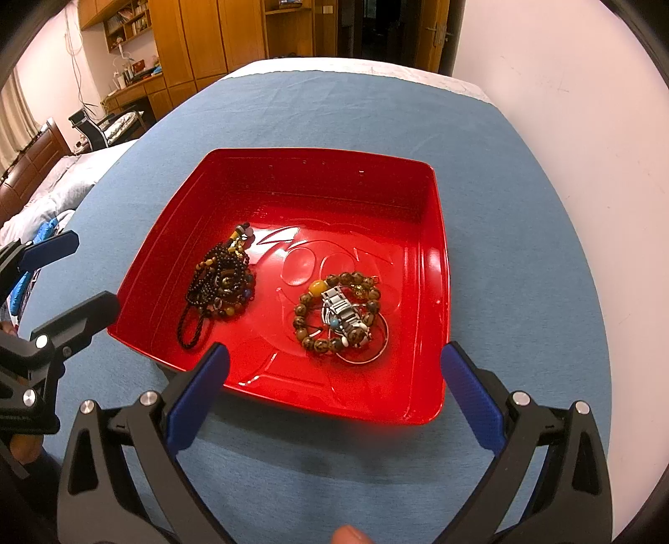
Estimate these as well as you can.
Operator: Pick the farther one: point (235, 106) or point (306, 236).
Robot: Point (235, 106), by depth.
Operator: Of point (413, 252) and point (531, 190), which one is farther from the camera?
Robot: Point (531, 190) is farther.
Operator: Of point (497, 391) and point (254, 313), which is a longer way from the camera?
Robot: Point (254, 313) is further.
